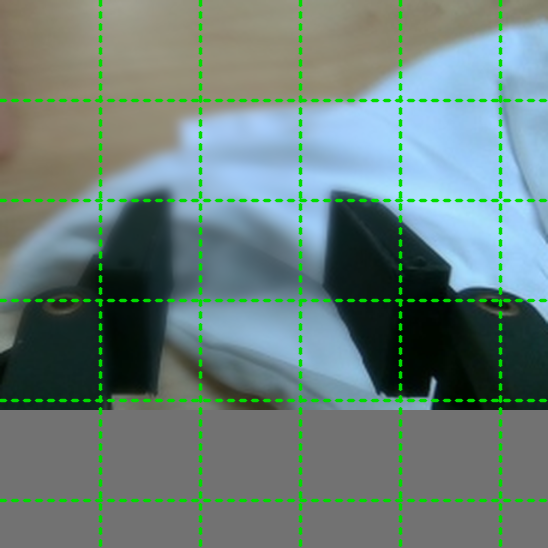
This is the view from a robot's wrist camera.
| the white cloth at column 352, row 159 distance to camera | 0.18 m |
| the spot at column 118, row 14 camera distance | 0.21 m |
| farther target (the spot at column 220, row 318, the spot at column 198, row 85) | the spot at column 198, row 85 |
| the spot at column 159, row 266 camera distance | 0.08 m |
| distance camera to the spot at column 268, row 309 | 0.14 m |
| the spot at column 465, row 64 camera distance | 0.23 m |
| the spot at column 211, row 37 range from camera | 0.22 m |
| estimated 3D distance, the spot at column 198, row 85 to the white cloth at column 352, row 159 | 0.07 m |
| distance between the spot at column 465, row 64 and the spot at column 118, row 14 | 0.17 m |
